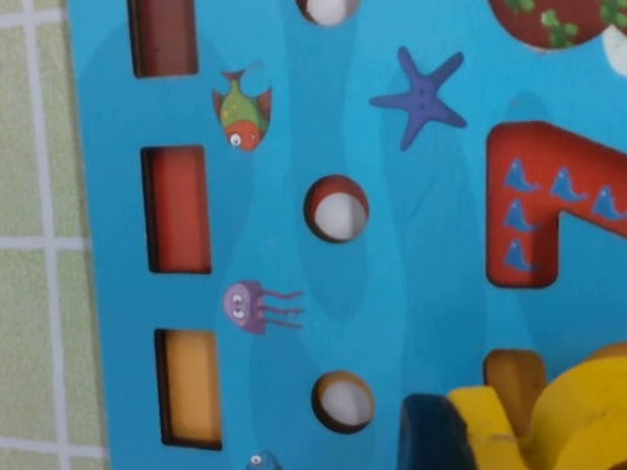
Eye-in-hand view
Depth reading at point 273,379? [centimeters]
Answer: 14.4 cm
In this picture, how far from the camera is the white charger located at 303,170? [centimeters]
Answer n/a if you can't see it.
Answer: n/a
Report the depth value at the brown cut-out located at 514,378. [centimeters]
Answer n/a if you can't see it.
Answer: 13.1 cm
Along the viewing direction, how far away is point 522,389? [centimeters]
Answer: 13.1 cm
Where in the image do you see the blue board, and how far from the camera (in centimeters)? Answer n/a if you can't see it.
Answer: 415,284, 13.3 cm
